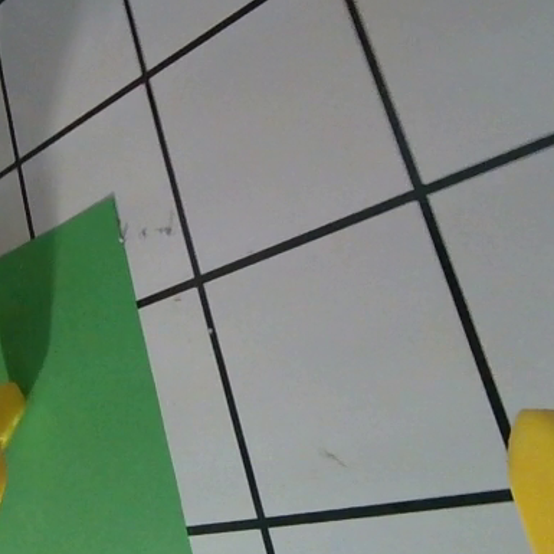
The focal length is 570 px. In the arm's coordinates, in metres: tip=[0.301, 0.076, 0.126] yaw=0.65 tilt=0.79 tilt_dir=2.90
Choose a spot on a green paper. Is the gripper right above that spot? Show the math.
Green paper: pixel (48, 317)
Spot straight below the gripper: (436, 371)
Error right in the image ≈ -0.197 m
Error up in the image ≈ 0.019 m
Image right, in the arm's axes = (cos(yaw), sin(yaw)) = (cos(0.65), sin(0.65)) = (0.796, 0.605)
Image up, in the arm's axes = (-sin(yaw), cos(yaw)) = (-0.605, 0.796)
Move = error right × image right + error up × image up = -0.197 × (0.796, 0.605) + 0.019 × (-0.605, 0.796) = (-0.168, -0.104) m
Goal = tip + move = (0.301, 0.076) + (-0.168, -0.104) = (0.133, -0.028) m
Distance to move = √((-0.168)² + (-0.104)²) = 0.198 m
Lined up (within 0.02 m)? 0.198 ≥ 0.02, so no
